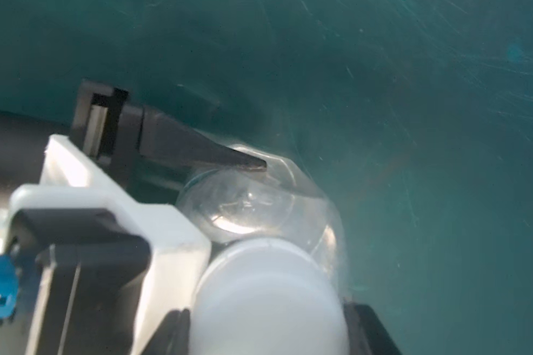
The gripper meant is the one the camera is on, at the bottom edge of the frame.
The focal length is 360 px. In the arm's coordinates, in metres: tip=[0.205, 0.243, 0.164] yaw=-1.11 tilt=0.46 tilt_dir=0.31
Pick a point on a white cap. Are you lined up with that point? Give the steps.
White cap: pixel (266, 343)
Going straight down, the gripper lands at: (256, 332)
Error right in the image ≈ 0.002 m
Error up in the image ≈ 0.004 m
Image right, in the arm's axes = (cos(yaw), sin(yaw)) = (cos(-1.11), sin(-1.11)) = (0.445, -0.896)
Image up, in the arm's axes = (-sin(yaw), cos(yaw)) = (0.896, 0.445)
Move = error right · image right + error up · image up = 0.002 · (0.445, -0.896) + 0.004 · (0.896, 0.445) = (0.004, 0.000) m
New position = tip + move = (0.205, 0.243) + (0.004, 0.000) = (0.209, 0.243) m
Length of the move = √(0.004² + 0.000²) = 0.004 m
Lined up (within 0.02 m)? 0.004 < 0.02, so yes
